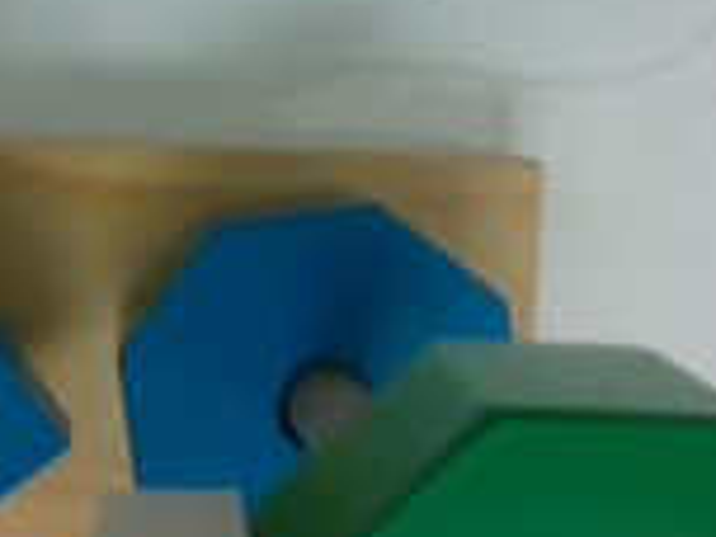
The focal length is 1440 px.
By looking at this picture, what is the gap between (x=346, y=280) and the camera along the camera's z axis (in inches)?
9.99

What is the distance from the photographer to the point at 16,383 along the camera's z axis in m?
0.24

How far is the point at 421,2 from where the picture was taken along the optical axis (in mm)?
300

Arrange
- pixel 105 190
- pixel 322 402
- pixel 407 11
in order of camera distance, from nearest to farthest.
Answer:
pixel 322 402 → pixel 105 190 → pixel 407 11

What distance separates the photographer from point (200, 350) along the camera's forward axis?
253 mm

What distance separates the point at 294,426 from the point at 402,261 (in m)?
0.03

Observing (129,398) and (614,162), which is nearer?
(129,398)

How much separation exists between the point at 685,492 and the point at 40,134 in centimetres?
20.5

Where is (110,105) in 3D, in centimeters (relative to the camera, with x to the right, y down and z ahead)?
(-5.1, -3.3, 29.3)

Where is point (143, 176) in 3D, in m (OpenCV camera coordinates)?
(-0.042, -0.018, 0.278)

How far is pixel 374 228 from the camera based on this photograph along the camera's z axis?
25.3 centimetres

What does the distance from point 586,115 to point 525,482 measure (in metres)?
0.21

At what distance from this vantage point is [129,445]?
25.7 centimetres

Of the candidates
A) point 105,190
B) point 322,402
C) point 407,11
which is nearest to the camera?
point 322,402

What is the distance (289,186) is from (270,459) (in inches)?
2.22

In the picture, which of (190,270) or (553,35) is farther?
(553,35)

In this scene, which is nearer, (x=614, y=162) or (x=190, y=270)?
(x=190, y=270)

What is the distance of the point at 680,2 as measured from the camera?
0.31m

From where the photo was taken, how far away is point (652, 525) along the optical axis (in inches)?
4.42

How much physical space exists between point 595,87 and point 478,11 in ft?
0.10

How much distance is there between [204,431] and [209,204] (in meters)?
0.05

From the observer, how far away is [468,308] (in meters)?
0.26

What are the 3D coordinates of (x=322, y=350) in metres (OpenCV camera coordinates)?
(-0.006, 0.014, 0.255)
